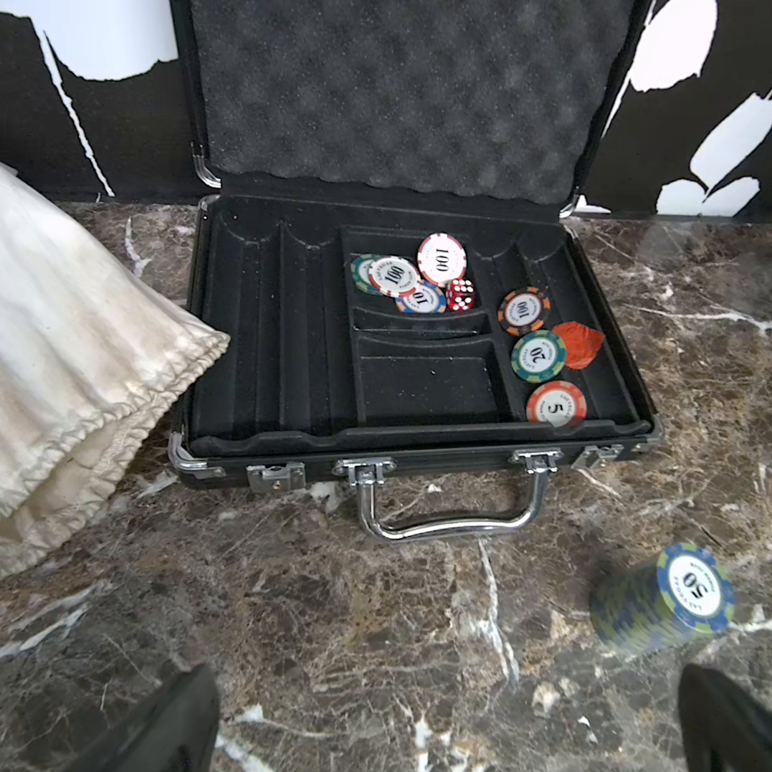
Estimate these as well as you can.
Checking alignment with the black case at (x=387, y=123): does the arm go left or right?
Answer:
Left.
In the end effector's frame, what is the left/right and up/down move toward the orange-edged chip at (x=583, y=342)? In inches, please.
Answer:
Right by 4.3 in, down by 1.3 in.
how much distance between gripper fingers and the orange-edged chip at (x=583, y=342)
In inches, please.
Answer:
~12.5 in.
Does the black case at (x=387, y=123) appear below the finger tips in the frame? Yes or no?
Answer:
No.
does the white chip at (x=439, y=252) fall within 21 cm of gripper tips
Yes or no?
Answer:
No.
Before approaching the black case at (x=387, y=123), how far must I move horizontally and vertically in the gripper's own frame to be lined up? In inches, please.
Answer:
Left by 1.6 in, up by 4.2 in.
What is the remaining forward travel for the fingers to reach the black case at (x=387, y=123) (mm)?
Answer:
~333 mm.
